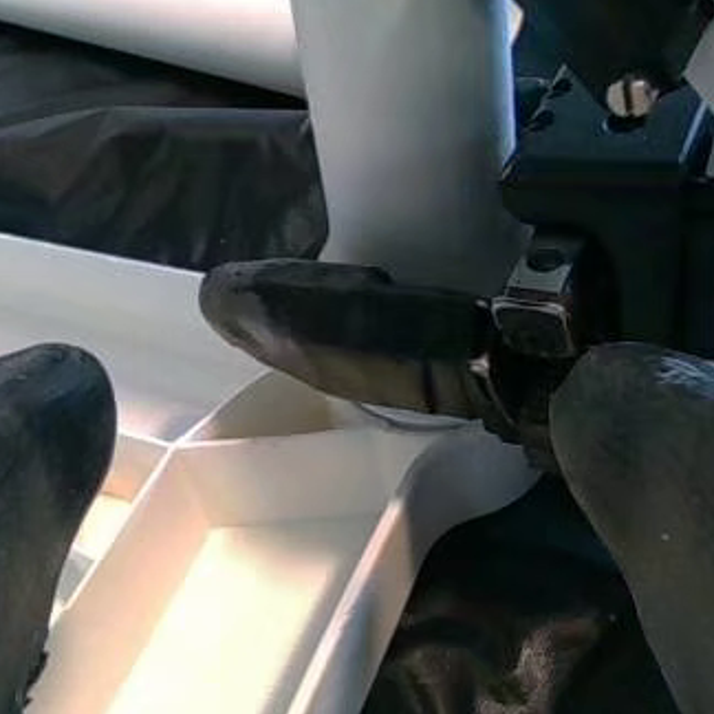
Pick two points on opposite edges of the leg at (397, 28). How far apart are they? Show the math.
Physical size: about 3.2 cm
Endpoints: (295, 33), (506, 23)
Apparent size = sqrt((506 - 295)^2 + (33 - 23)^2) = 211 px
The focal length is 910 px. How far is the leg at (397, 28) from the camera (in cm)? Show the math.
Depth = focal length * physical size / apparent size = 910 * 3.2 / 211 = 13.8 cm
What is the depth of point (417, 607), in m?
0.167
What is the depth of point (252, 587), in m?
0.165
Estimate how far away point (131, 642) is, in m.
0.157
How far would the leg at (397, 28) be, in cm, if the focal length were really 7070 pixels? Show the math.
Depth = focal length * physical size / apparent size = 7070 * 3.2 / 211 = 107.2 cm
